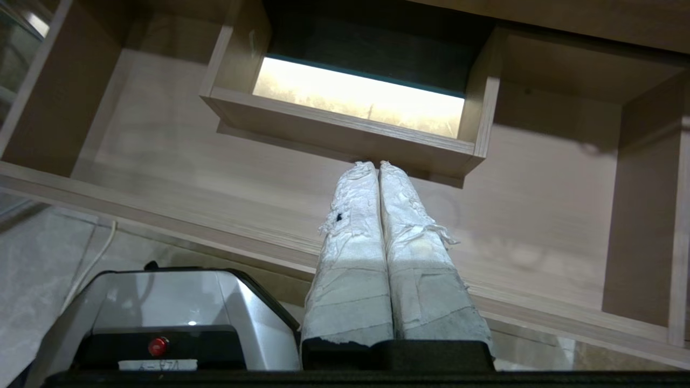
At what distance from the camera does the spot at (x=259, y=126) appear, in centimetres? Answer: Roughly 59.5 centimetres from the viewpoint.
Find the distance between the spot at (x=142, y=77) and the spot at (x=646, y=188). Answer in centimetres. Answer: Close to 86.8 centimetres.
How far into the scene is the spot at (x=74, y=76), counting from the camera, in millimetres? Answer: The spot at (x=74, y=76) sits about 582 millimetres away.
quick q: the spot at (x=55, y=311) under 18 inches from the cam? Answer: Nope
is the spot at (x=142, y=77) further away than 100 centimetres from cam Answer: Nope
